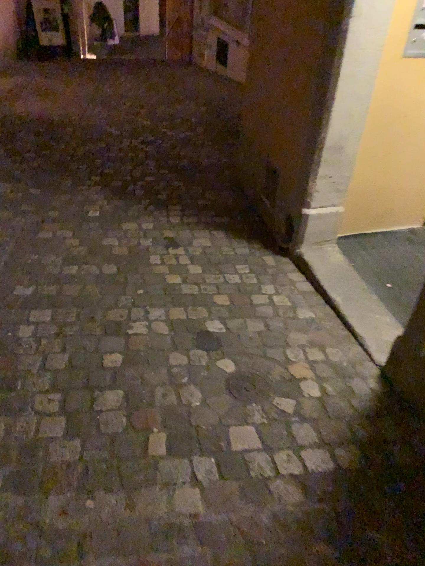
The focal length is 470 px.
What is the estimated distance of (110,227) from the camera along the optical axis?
9.39ft

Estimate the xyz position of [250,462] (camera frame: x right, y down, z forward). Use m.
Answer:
(0.12, 0.58, 1.48)

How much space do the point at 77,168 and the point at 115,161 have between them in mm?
333

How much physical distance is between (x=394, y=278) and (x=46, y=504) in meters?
1.91

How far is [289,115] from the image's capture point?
2506 mm

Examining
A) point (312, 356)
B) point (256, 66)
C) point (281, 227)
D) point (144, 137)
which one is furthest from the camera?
point (144, 137)

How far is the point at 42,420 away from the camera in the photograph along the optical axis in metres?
1.55

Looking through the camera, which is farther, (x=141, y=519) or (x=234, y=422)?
(x=234, y=422)

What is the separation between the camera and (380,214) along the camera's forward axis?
2746 millimetres

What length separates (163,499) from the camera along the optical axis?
134cm

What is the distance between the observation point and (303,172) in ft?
8.12

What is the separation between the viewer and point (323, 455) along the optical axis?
1523 millimetres

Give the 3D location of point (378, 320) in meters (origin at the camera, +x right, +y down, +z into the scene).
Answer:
(0.75, 0.20, 2.12)

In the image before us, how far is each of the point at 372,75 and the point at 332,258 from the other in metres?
0.90

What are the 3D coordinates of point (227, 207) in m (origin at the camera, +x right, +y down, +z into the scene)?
(0.11, -0.48, 3.26)

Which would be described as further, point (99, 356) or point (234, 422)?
point (99, 356)

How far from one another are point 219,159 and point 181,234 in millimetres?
1595

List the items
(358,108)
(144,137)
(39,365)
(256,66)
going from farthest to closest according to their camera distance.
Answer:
(144,137), (256,66), (358,108), (39,365)

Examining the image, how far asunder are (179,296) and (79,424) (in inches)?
33.9

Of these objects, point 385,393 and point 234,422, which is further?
point 385,393

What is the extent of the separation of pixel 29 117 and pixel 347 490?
4.78 meters

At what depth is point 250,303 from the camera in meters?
2.26

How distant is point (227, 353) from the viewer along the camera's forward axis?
194 cm
